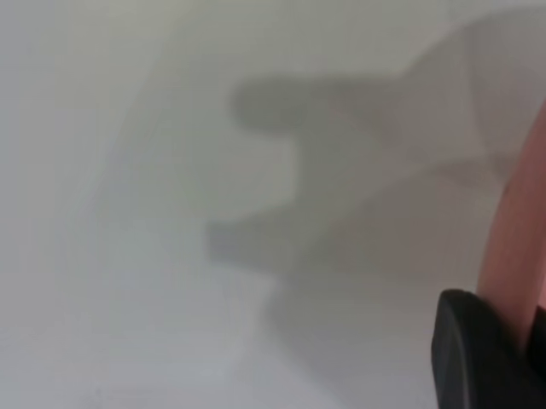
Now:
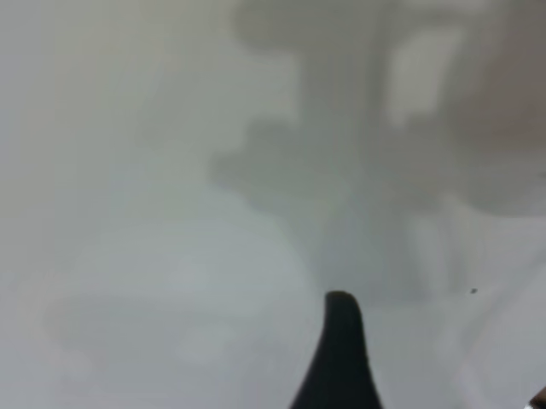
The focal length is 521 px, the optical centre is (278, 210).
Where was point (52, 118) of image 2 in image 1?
[121, 232]
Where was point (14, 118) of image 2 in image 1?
[82, 236]
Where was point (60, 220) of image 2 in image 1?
[133, 337]
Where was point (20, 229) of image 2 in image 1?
[91, 351]
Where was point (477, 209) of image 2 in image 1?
out of view
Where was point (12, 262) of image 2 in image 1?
[83, 388]
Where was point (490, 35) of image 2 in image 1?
out of view
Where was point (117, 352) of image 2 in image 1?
out of view
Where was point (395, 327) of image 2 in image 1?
out of view
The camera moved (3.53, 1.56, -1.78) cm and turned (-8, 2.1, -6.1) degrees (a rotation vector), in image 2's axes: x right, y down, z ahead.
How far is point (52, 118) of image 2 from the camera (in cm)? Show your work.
In image 1: (121, 232)
Lens distortion: small
Without the rotation = (121, 232) rotated by (8, -2.1, 6.1) degrees = (101, 141)
Shift in x = 101 - 52 = 49 px
Pixels from centre = 101 - 278 = -177 px
Depth = (focal length * move right - pixels from centre * move ahead) / shift = (521 * 3.53 - (-177) * (-1.78)) / 49 = (1839.13 - 315.06) / 49 = 1524.07 / 49 = 31.1 cm
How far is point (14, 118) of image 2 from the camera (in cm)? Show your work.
In image 1: (82, 236)
Lens distortion: small
Without the rotation = (82, 236) rotated by (8, -2.1, 6.1) degrees = (61, 141)
Shift in x = 61 - 14 = 47 px
Pixels from centre = 61 - 278 = -217 px
Depth = (focal length * move right - pixels from centre * move ahead) / shift = (521 * 3.53 - (-217) * (-1.78)) / 47 = (1839.13 - 386.26) / 47 = 1452.87 / 47 = 30.9 cm
